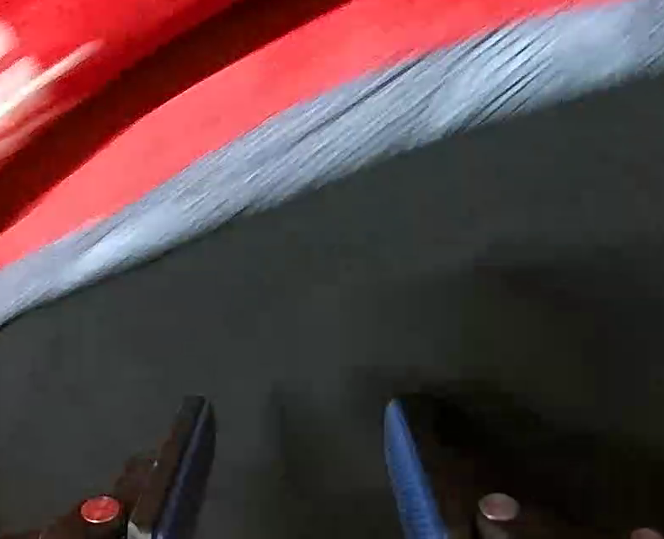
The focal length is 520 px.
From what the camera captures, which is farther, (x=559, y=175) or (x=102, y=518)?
(x=559, y=175)

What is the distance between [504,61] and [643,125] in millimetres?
54

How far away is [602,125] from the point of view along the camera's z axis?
0.15 metres

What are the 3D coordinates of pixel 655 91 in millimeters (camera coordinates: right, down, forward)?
(114, -62, 149)

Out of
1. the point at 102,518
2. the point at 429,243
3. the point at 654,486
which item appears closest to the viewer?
the point at 102,518

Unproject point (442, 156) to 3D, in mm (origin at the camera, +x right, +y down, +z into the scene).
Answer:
(39, -39, 175)

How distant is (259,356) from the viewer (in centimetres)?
18.3

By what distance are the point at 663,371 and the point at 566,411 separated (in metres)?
0.03

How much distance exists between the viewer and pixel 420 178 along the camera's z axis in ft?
0.58

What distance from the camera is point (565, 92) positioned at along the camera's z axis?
0.16m

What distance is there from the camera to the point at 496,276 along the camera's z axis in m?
0.16

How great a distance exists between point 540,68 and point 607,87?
0.03 m

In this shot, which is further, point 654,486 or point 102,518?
point 654,486

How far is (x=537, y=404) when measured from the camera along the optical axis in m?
0.14

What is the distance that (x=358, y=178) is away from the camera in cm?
18.6

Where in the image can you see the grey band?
(394,101)

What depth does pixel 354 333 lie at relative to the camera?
0.17 meters
